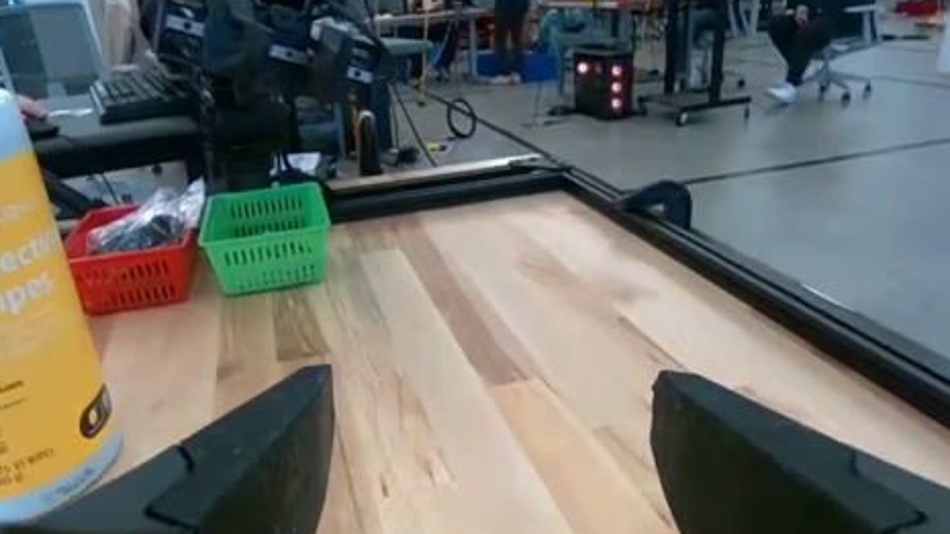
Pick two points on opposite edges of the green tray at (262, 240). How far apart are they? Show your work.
Physical size ≈ 10.7 cm
Edges: (201, 247), (327, 232)
Apparent size = √((327 - 201)² + (247 - 232)²) = 127 px
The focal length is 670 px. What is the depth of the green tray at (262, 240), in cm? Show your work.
Depth = focal length × physical size / apparent size = 670 × 10.7 / 127 = 56.4 cm
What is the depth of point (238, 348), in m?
0.510
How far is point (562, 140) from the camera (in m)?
4.587
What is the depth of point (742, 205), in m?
3.250
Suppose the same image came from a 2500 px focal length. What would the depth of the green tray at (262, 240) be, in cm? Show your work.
Depth = focal length × physical size / apparent size = 2500 × 10.7 / 127 = 210.6 cm
